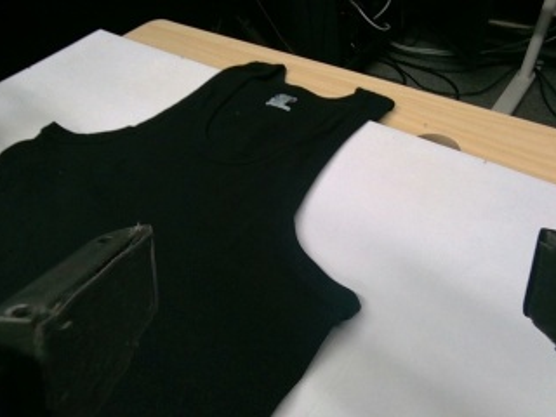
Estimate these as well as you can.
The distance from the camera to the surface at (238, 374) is 23.0 centimetres.
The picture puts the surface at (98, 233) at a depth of 32.4 centimetres.
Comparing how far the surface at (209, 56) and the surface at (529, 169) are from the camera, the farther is the surface at (209, 56).
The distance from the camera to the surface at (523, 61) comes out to 139.8 centimetres.
